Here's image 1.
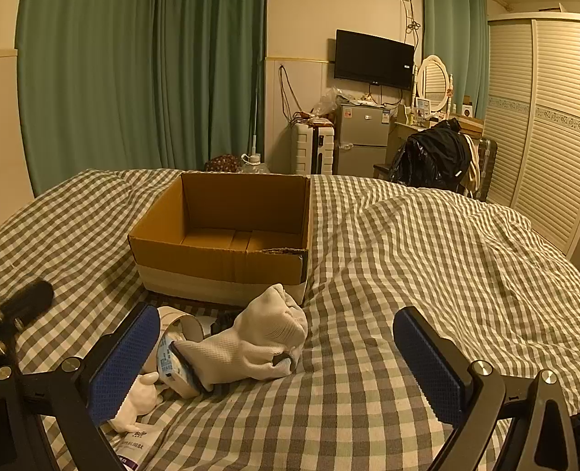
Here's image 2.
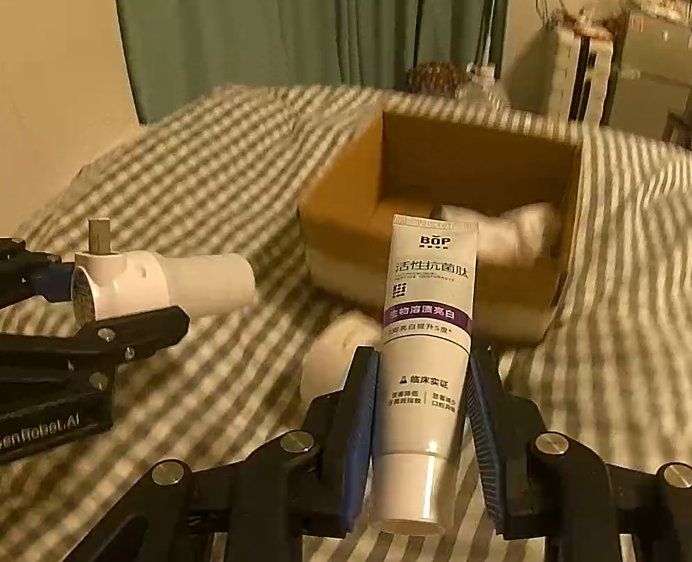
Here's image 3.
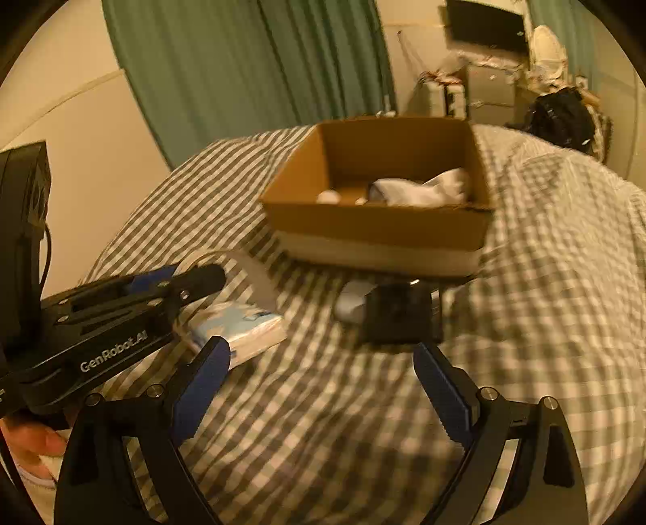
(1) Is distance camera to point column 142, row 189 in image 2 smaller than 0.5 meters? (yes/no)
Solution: Yes
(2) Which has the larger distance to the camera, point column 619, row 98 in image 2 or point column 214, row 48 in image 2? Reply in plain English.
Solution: My answer is point column 619, row 98 in image 2.
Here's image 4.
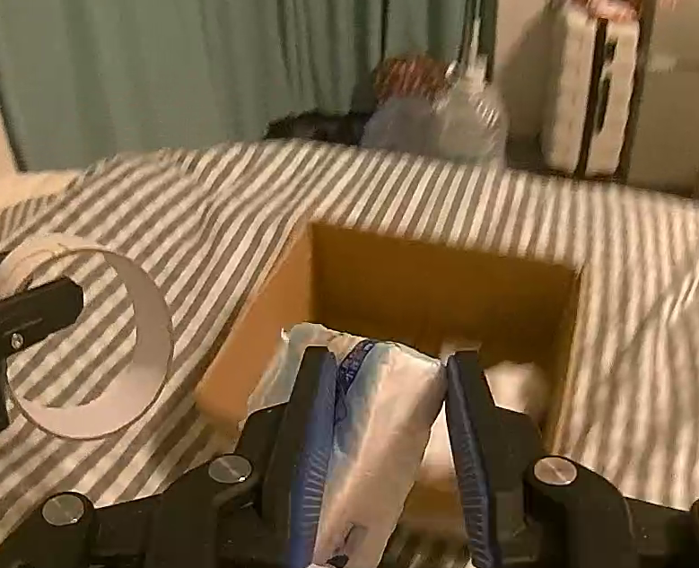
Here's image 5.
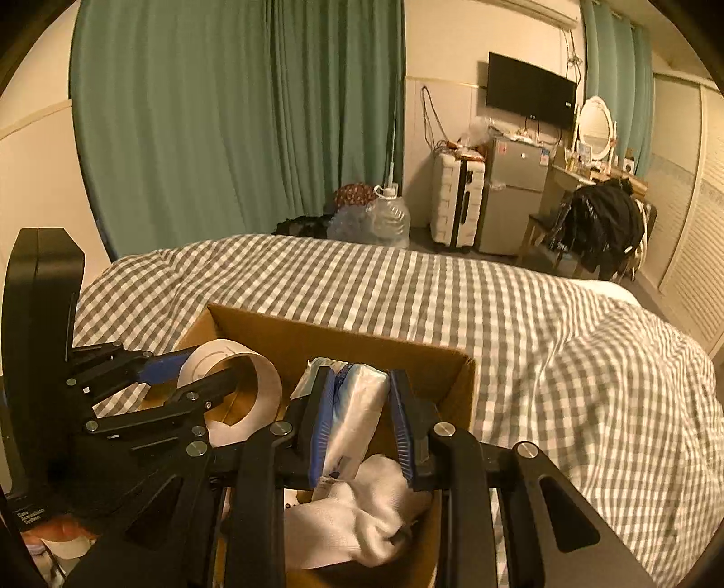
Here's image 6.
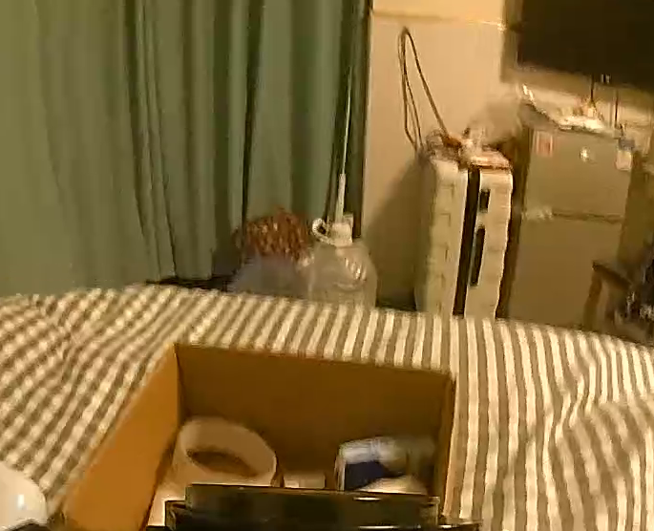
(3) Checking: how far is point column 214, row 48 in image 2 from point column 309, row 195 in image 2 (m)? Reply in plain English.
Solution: I'd say 1.13 meters.
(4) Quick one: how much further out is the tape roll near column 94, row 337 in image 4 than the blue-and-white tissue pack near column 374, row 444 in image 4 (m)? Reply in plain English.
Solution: About 0.33 meters further away.
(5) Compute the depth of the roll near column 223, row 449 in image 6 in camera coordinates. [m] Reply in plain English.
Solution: It's roughly 0.45 meters from the lens.
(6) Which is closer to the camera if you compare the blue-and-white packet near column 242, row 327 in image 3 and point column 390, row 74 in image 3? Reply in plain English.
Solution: The blue-and-white packet near column 242, row 327 in image 3, it seems.
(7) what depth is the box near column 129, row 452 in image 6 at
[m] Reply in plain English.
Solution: Somewhere near 0.38 meters.
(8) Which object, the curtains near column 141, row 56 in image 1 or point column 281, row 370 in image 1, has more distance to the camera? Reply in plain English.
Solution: The curtains near column 141, row 56 in image 1.
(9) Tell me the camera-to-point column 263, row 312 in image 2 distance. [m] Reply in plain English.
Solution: About 0.38 meters.
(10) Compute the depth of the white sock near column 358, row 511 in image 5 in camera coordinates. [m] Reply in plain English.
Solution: 0.14 meters, roughly.
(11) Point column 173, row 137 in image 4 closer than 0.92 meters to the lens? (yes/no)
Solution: No
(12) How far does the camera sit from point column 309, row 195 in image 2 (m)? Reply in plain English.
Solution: It's roughly 0.36 meters from the lens.
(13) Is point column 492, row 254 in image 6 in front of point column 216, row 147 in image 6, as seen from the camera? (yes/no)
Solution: Yes
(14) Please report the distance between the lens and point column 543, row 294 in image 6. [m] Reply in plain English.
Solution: Close to 2.05 meters.
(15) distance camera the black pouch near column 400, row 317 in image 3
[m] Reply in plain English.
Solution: Looks like 0.20 meters.
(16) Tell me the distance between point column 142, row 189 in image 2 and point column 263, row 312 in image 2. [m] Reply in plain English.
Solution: Just about 0.19 meters.
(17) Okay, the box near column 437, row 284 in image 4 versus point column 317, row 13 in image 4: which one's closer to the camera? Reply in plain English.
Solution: The box near column 437, row 284 in image 4 is the nearer one.
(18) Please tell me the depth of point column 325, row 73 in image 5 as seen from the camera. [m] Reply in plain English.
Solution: 1.51 meters from the camera.
